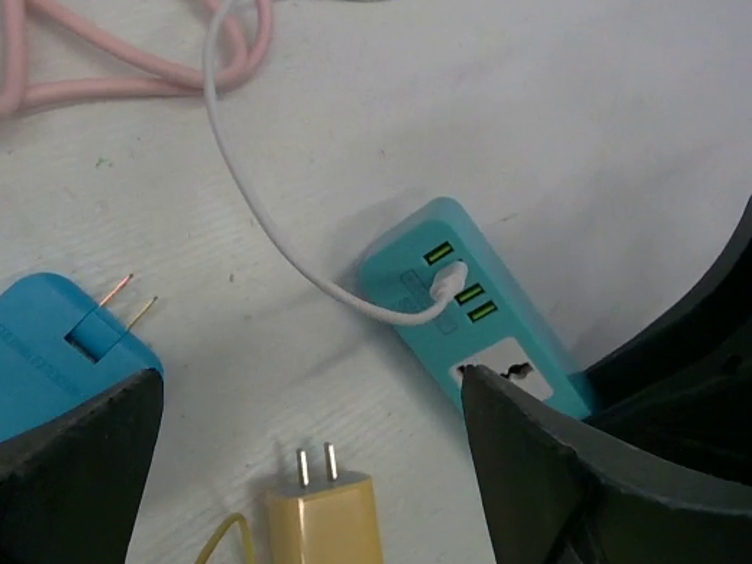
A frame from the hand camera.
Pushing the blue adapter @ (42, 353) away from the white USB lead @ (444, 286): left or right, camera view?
Left.
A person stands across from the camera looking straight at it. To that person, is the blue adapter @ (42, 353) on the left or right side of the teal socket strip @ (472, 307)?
Right.
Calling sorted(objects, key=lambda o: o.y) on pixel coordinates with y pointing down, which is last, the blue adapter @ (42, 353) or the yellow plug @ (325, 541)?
The yellow plug.
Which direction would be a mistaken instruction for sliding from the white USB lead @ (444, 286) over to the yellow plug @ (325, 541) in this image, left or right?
Right.
